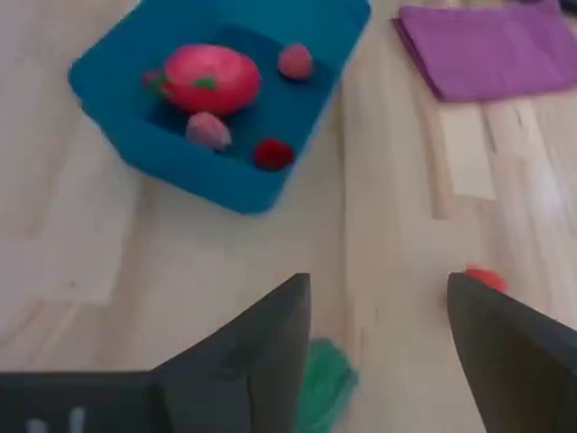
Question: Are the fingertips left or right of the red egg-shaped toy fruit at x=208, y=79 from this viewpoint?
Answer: Right.

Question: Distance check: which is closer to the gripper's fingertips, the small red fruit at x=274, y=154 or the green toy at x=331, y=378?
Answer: The green toy.

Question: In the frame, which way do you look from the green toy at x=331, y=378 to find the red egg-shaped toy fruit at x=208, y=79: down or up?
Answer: Up.

